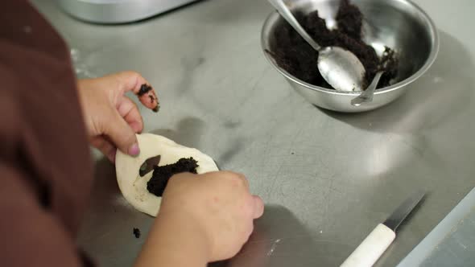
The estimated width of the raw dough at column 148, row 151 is 9.0cm.
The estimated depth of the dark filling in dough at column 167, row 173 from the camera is 71.6cm.
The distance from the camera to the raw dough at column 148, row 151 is 75.8cm.
